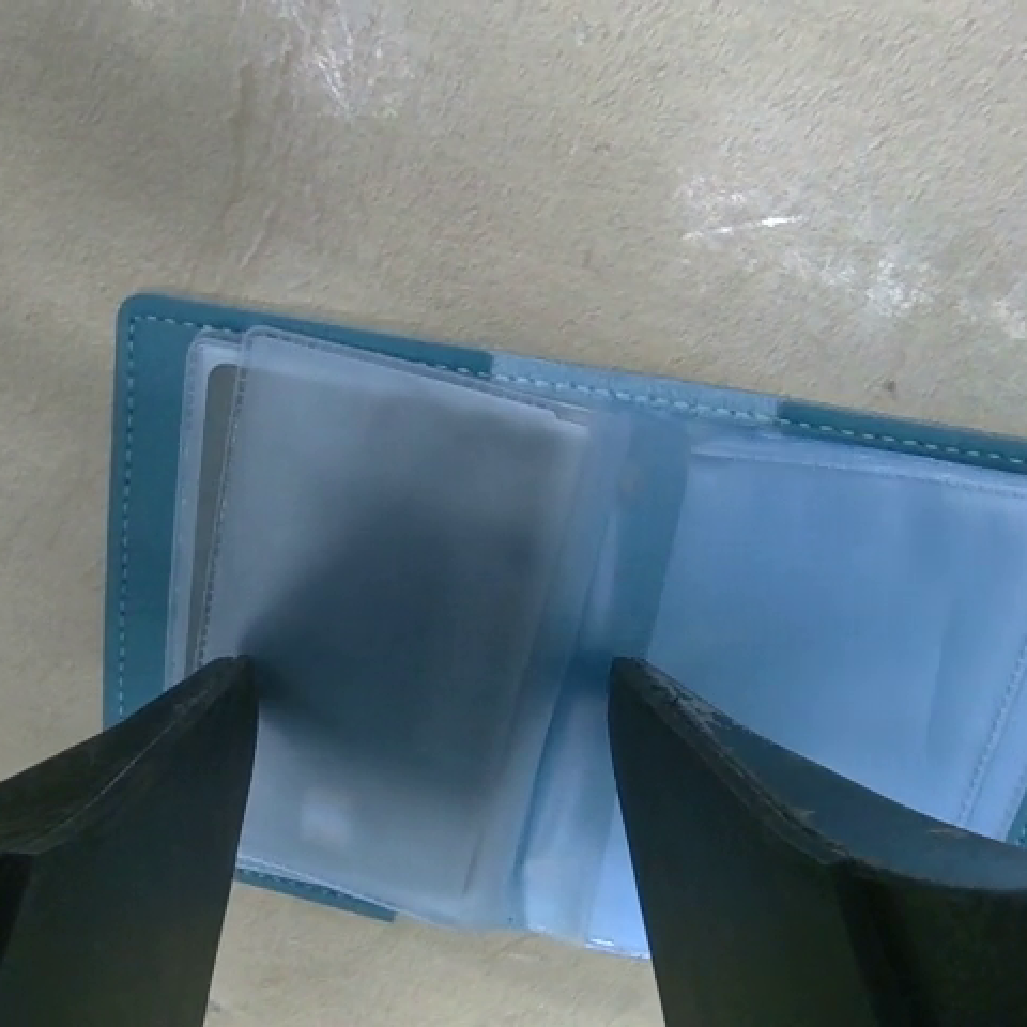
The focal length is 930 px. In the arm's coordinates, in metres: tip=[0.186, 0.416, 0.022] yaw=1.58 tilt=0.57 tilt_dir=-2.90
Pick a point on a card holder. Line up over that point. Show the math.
Card holder: at (882, 565)
Where the gripper would land: (434, 682)
Gap right in the image ~ 0.066 m
Gap up in the image ~ 0.023 m
Image right, in the arm's axes = (cos(yaw), sin(yaw)) = (cos(1.58), sin(1.58)) = (-0.009, 1.000)
Image up, in the arm's axes = (-sin(yaw), cos(yaw)) = (-1.000, -0.009)
Move = gap right * image right + gap up * image up = 0.066 * (-0.009, 1.000) + 0.023 * (-1.000, -0.009) = (-0.024, 0.066) m
New position = tip + move = (0.186, 0.416) + (-0.024, 0.066) = (0.162, 0.482) m
Length of the move = sqrt((-0.024)**2 + 0.066**2) = 0.070 m
Lined up to begin with (within 0.02 m)? 0.070 >= 0.02, so no
